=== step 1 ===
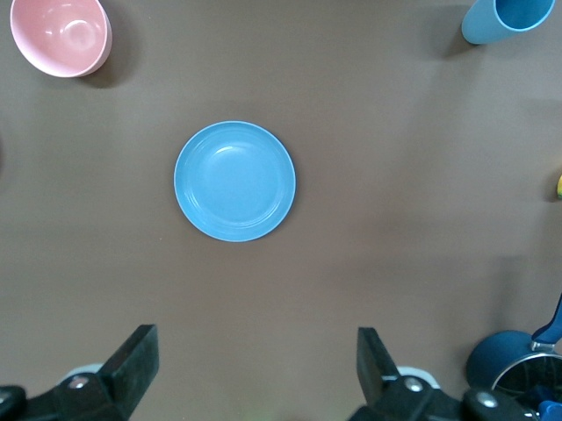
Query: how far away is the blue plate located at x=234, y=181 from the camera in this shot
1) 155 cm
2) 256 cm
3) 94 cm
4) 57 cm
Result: 4) 57 cm
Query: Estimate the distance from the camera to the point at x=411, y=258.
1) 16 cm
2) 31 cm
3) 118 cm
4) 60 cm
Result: 4) 60 cm
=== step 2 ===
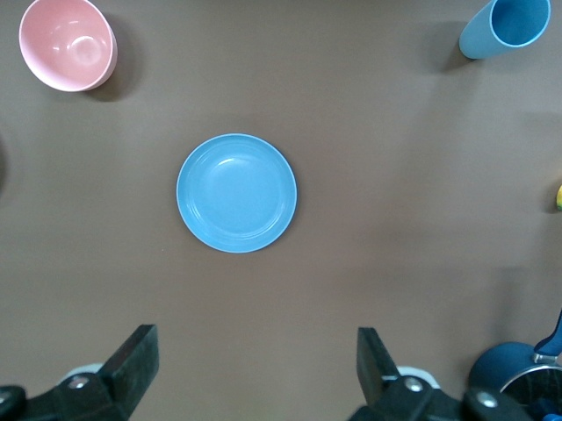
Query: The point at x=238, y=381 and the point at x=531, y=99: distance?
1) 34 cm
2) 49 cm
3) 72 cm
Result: 3) 72 cm
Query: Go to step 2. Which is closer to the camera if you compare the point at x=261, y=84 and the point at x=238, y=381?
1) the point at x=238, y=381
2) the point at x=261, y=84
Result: 2) the point at x=261, y=84
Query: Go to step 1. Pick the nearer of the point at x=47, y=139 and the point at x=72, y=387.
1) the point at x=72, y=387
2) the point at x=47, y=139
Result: 1) the point at x=72, y=387
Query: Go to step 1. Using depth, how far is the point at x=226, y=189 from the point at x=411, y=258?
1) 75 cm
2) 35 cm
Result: 2) 35 cm
